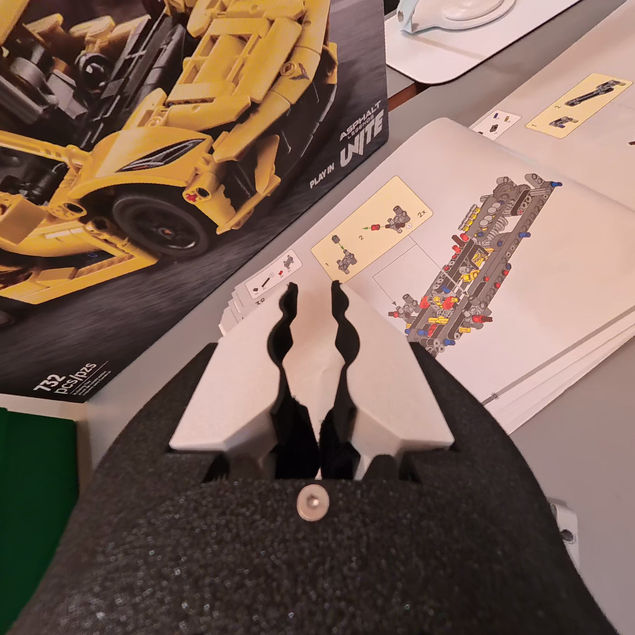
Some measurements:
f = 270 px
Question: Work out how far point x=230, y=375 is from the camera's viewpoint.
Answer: 0.082 meters.

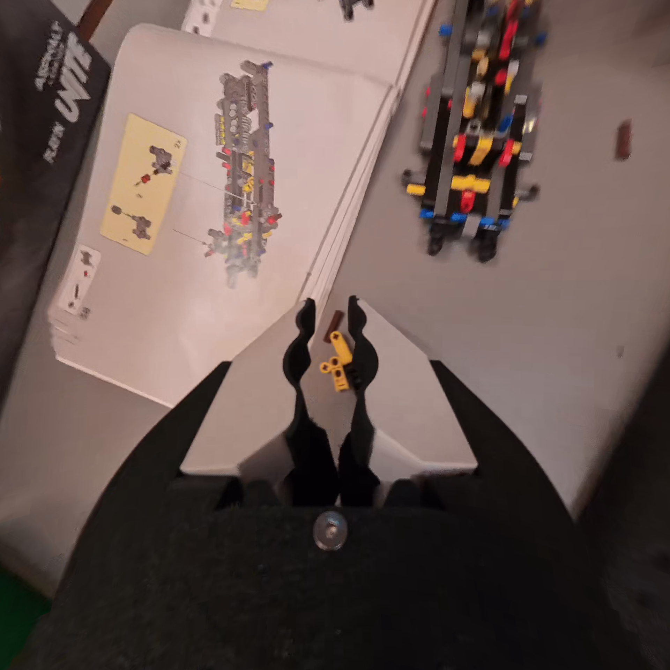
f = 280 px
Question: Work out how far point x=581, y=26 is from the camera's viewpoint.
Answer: 0.195 meters.

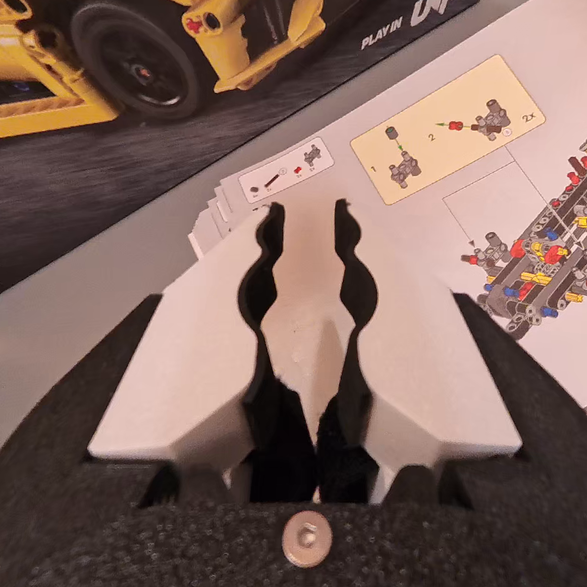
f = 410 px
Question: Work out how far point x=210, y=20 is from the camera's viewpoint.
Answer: 0.170 meters.

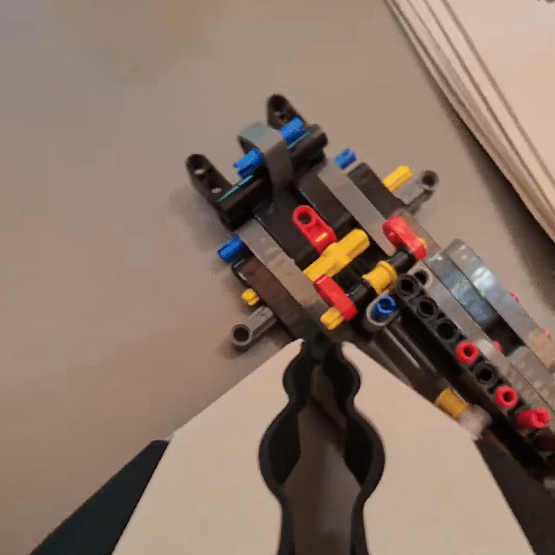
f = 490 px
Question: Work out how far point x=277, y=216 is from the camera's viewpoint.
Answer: 0.166 meters.

